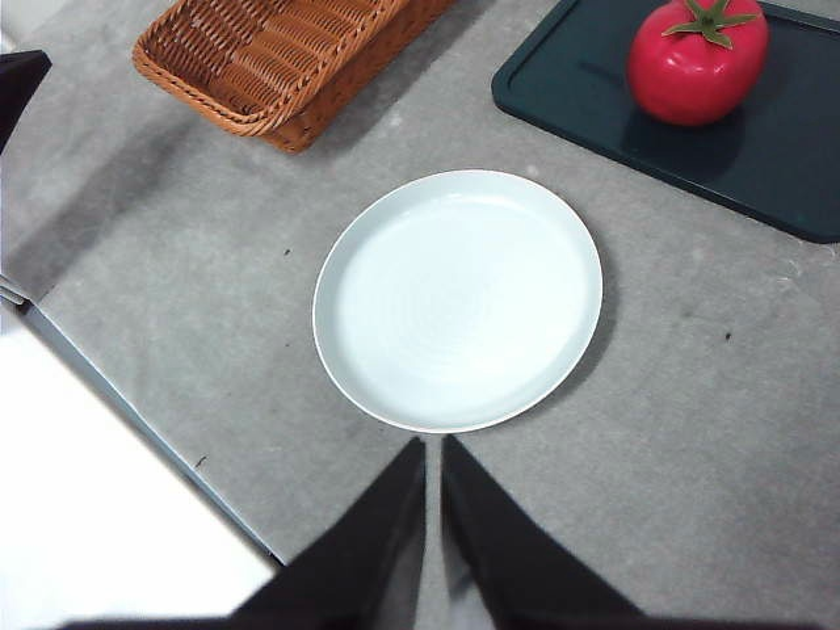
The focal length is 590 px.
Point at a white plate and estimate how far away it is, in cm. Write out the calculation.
Location: (456, 309)
Edge pixels: (318, 347), (597, 254)
Size in the image = √((597 − 318)² + (347 − 254)²) = 294 px
Actual size ≈ 18.4 cm
Distance from the camera = focal length × actual size ÷ size in the image = 590 × 18.4 ÷ 294 = 36.9 cm
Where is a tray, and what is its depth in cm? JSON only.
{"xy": [765, 163], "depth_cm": 37.1}
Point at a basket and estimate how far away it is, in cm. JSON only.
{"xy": [269, 68], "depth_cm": 52.7}
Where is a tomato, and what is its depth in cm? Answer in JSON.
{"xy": [698, 51], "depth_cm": 34.6}
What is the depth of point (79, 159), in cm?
55.1
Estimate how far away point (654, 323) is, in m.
0.350
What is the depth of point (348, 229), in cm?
41.4
